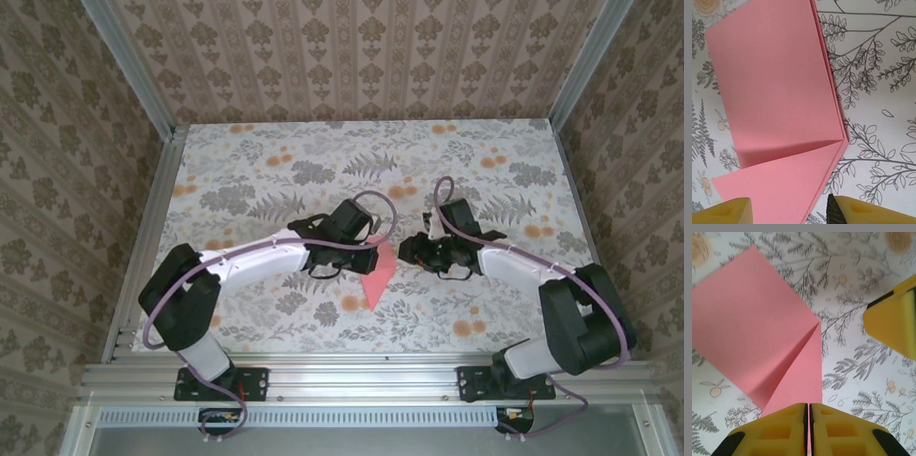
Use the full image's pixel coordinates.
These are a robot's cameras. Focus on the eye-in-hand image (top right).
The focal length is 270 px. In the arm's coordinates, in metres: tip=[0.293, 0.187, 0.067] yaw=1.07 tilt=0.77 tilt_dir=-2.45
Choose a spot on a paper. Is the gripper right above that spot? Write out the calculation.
Paper: pixel (772, 78)
Where the gripper would land: (865, 161)
Gap right in the picture ≈ -0.062 m
Gap up in the picture ≈ 0.038 m
Picture right, in the arm's axes = (cos(yaw), sin(yaw)) = (cos(1.07), sin(1.07)) = (0.480, 0.877)
Picture up, in the arm's axes = (-sin(yaw), cos(yaw)) = (-0.877, 0.480)
Move = gap right * picture right + gap up * picture up = -0.062 * (0.480, 0.877) + 0.038 * (-0.877, 0.480) = (-0.063, -0.036) m
Target = tip + move = (0.293, 0.187) + (-0.063, -0.036) = (0.230, 0.151) m
Distance to move = sqrt((-0.063)^2 + (-0.036)^2) = 0.073 m
Lined up (within 0.02 m)? 0.073 >= 0.02, so no
